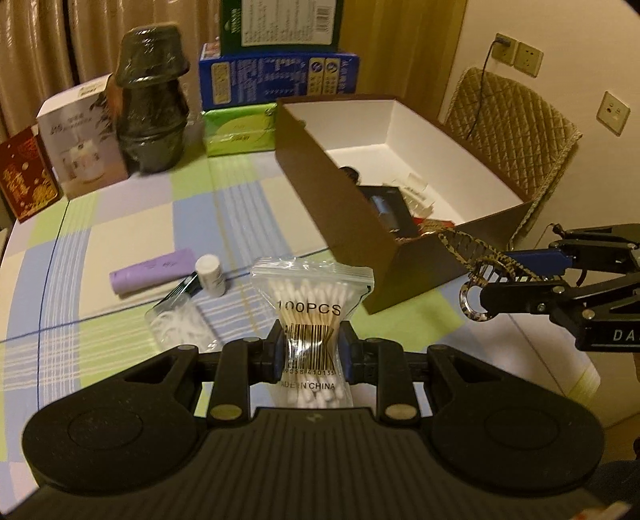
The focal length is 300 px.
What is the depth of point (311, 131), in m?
0.504
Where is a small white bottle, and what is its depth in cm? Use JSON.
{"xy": [211, 274], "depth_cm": 29.9}
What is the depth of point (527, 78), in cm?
58.1
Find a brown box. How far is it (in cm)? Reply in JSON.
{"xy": [340, 224], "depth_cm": 33.3}
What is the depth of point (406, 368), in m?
0.080
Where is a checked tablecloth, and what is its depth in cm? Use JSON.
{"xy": [132, 224], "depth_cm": 38.6}
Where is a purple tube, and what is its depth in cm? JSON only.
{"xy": [154, 270], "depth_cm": 31.6}
